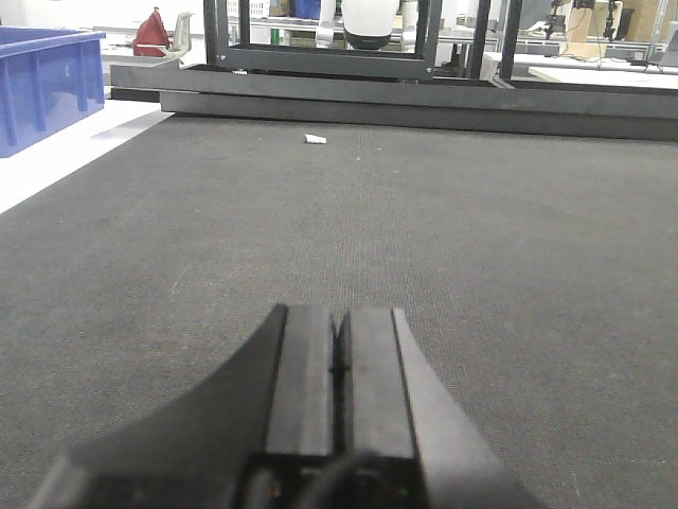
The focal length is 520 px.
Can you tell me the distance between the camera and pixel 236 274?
0.438 m

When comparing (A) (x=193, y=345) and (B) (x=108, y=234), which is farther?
(B) (x=108, y=234)

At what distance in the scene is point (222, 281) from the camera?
426 millimetres

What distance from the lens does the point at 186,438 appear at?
0.229 ft

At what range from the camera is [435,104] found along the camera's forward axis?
96.2 cm

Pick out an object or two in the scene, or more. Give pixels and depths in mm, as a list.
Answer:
- mat (424, 212): 588 mm
- blue bin (42, 80): 813 mm

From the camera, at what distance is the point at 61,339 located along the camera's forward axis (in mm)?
345

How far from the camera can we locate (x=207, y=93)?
991 mm

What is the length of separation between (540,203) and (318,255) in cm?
31.5

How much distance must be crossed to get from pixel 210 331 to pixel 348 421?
29.5 centimetres

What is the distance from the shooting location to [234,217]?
55.2 centimetres

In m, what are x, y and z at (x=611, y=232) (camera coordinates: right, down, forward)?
(0.303, 0.002, 0.559)

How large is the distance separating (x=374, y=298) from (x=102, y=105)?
0.807 metres

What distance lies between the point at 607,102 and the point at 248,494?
1043 mm

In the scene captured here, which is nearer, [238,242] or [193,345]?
[193,345]

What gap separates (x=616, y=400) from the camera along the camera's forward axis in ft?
1.035

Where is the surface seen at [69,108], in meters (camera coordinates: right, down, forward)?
(-0.433, -0.206, 0.888)
